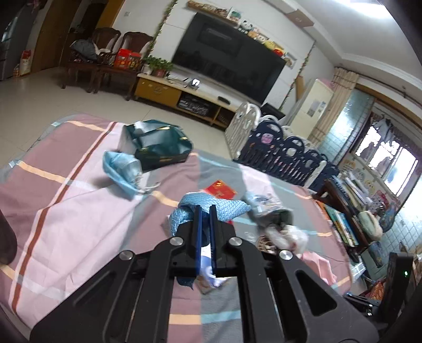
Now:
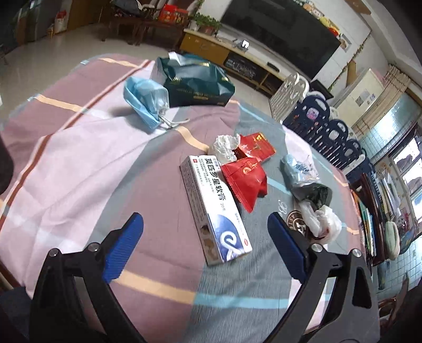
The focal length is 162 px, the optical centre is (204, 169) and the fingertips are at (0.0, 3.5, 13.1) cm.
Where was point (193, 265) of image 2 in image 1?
[192, 296]
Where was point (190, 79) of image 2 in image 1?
[155, 145]
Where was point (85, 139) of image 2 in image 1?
[79, 212]
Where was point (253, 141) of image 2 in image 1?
[215, 189]
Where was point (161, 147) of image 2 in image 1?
[144, 212]
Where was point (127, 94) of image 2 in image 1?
[107, 168]
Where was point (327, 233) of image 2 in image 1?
[295, 246]
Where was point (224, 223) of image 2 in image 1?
[206, 261]
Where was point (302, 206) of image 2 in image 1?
[268, 232]
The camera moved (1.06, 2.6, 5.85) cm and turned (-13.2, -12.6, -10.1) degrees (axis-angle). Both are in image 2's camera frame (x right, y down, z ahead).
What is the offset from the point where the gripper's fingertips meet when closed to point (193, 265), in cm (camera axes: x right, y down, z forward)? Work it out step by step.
In image 1: (192, 296)
Lens distortion: too large to triangulate
Depth ~ 15.1 cm
Right of the camera ~ -1.1 cm
Down from the camera ~ 10.3 cm
Offset = (right, down, depth) - fingertips = (-1.1, 10.3, 15.1) - (0.0, 3.5, 13.1) = (-1.1, 6.8, 2.0) cm
Between the fingers? no
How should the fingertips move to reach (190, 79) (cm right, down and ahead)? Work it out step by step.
In image 1: (155, 145)
Lens distortion: too large to triangulate
Depth ~ 25.0 cm
Right of the camera ~ -2.3 cm
Down from the camera ~ -15.6 cm
Offset = (right, down, depth) - fingertips = (-2.3, -15.6, 25.0) - (0.0, 3.5, 13.1) = (-2.3, -19.1, 11.9) cm
Between the fingers? no
